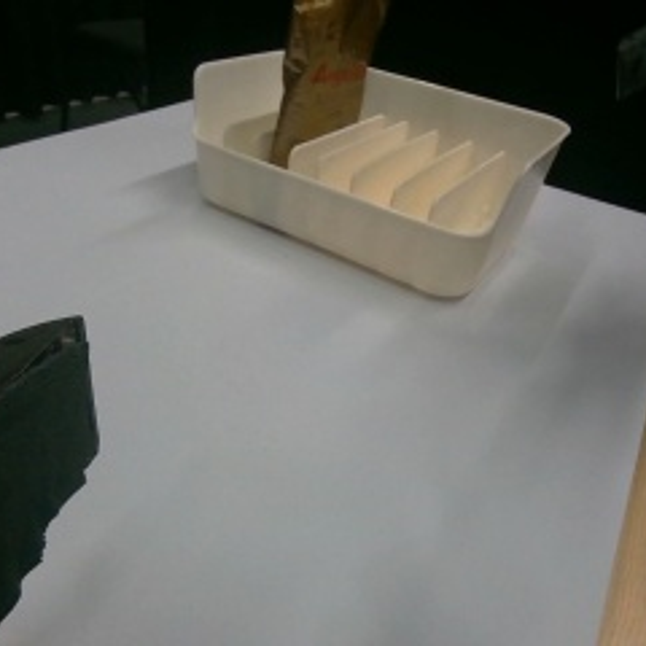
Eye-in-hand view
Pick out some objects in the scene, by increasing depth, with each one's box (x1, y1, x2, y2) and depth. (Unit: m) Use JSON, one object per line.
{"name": "white plastic dish rack", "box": [194, 51, 571, 296], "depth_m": 0.378}
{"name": "brown paper packet", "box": [269, 0, 388, 167], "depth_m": 0.379}

